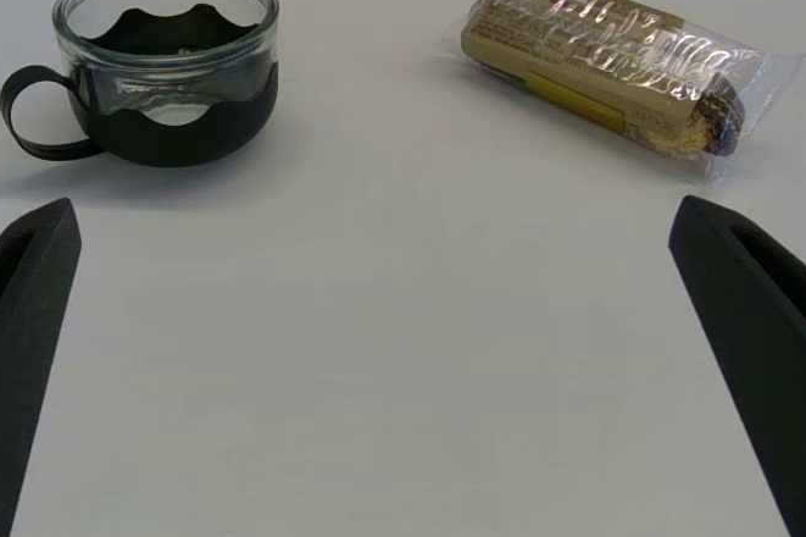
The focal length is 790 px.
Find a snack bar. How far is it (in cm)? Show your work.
Pixel: (612, 59)
Edges: (601, 126), (643, 5)
Apparent size = √((643 − 601)² + (126 − 5)²) = 128 px
True size ≈ 4.9 cm
Distance = focal length × true size / apparent size = 790 × 4.9 / 128 = 30.2 cm
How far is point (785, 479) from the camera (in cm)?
9.2
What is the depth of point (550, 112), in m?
0.318
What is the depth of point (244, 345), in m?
0.229
